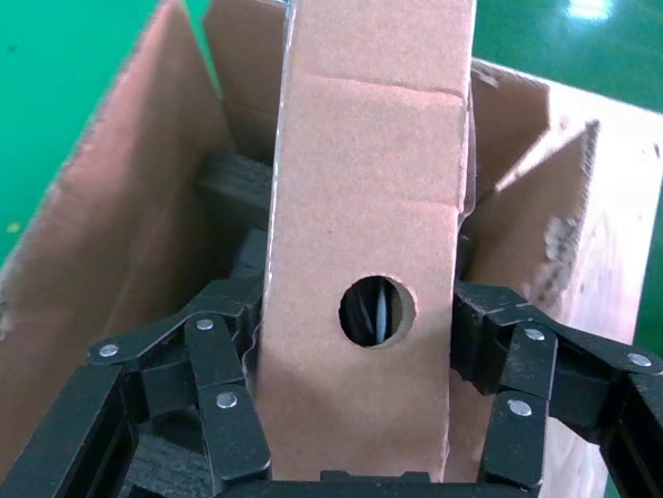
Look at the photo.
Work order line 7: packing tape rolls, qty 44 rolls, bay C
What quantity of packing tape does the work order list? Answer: The work order lists 44 rolls of packing tape.
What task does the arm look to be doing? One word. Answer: Picking
Say the depth of the box at (371, 200). I need it in mm. Answer: Around 132 mm
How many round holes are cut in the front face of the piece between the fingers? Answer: There is one round hole.
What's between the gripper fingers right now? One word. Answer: Box
